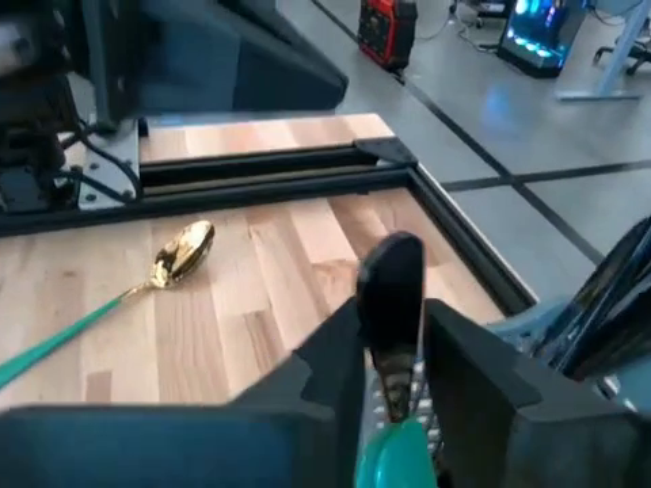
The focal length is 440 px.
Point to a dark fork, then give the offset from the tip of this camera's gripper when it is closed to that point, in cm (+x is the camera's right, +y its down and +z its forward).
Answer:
[392, 293], offset (-0.3, -0.7, -1.4)

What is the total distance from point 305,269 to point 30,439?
0.361 metres

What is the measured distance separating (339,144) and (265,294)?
273 millimetres

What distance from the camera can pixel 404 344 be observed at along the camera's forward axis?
98mm

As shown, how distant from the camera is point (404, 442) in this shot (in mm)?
111

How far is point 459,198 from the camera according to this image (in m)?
1.809

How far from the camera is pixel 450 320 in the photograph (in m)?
0.089

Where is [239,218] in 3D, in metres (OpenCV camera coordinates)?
(-0.084, -0.025, 0.444)

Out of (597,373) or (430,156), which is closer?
(597,373)

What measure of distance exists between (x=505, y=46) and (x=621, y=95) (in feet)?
2.964

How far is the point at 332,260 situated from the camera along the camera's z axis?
406 mm

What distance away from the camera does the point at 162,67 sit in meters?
0.149

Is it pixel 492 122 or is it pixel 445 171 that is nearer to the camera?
pixel 445 171

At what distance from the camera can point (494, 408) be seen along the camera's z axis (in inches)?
2.49

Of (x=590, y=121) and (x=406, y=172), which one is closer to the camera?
(x=406, y=172)

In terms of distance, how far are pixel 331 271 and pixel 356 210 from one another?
0.317 ft

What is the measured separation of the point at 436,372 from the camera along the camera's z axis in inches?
3.52

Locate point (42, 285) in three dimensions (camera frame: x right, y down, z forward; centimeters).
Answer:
(-22.5, 3.3, 36.5)
